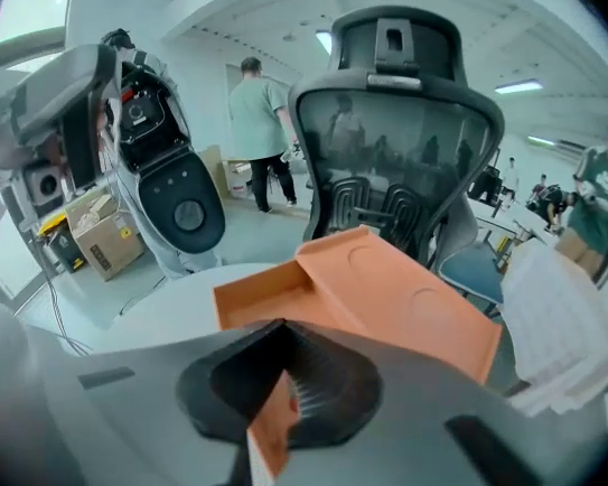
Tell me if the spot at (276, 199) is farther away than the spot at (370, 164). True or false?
True.

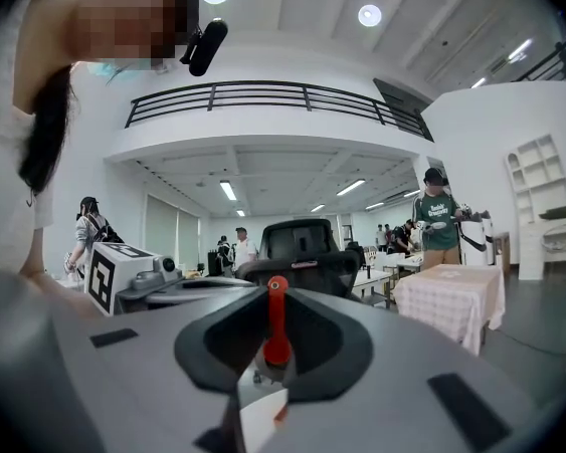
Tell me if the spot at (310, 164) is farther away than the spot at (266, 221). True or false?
False.

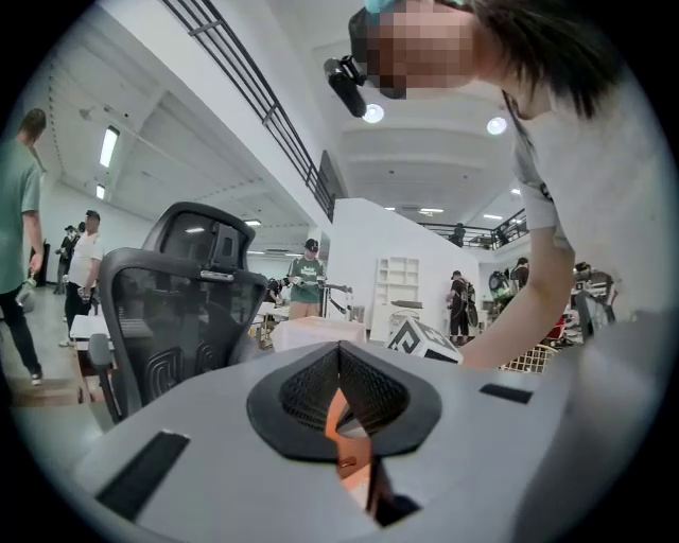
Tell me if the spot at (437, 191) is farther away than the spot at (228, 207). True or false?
True.

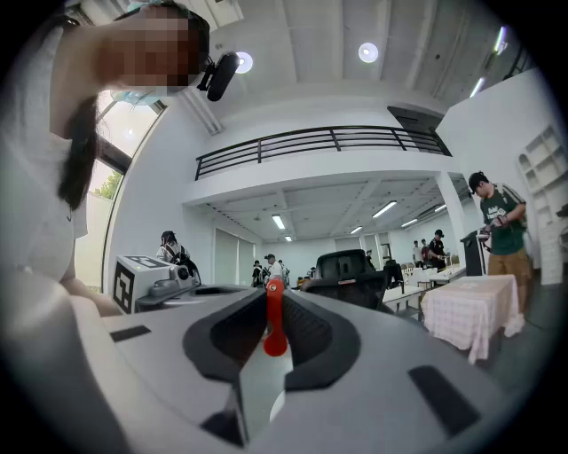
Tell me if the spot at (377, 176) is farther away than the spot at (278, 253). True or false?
False.

